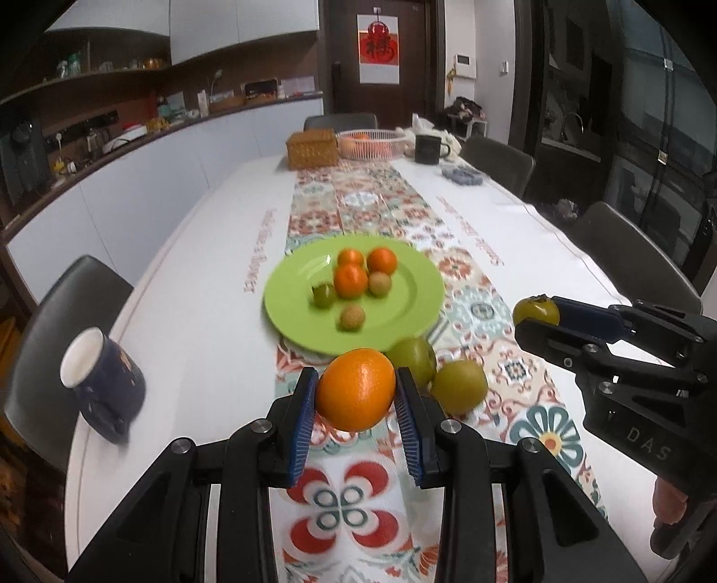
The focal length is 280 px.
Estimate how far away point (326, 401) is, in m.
0.10
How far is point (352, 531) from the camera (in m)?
0.16
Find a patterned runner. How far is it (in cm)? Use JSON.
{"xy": [357, 521], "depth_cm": 16.7}
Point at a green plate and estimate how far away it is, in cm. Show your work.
Location: (409, 310)
Edge pixels: (264, 301), (443, 287)
Apparent span = √((443 - 264)² + (301 - 287)²) = 180 px
Actual span ≈ 22.0 cm
Distance from the camera = focal length × actual span / apparent span = 280 × 22.0 / 180 = 34.2 cm
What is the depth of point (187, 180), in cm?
136.8
